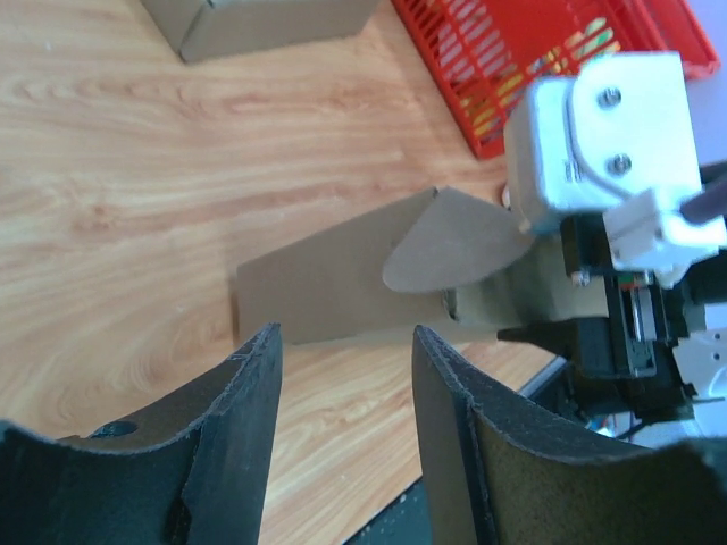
- What's the distance from my viewpoint to the spot at pixel (436,100)? (in cm)
- Roughly 65.8 cm
- camera-to-spot at pixel (501,358) minus camera-to-spot at pixel (44,234)? (in cm)
- Roughly 24.8 cm
- the depth at the spot at pixel (335,445)? (in cm)
- Roughly 37.3 cm
- how far away is the spot at pixel (501,358) from the spot at pixel (184,445)
(in cm)
- Roughly 51.8 cm
- Estimate the distance that separates the spot at pixel (44,234) and the spot at pixel (335,445). (in cm)
- Roughly 24.8 cm
- Of the spot at pixel (278,359) and the spot at pixel (528,59), which is a longer way from the camera?
- The spot at pixel (528,59)
- How far from the camera would you say the spot at pixel (184,445) is? (in cm)
- Roughly 6.3 cm
- How far apart, point to point, are the spot at pixel (528,59) and the spot at pixel (278,359)? (in cm)
- Roughly 55.2 cm
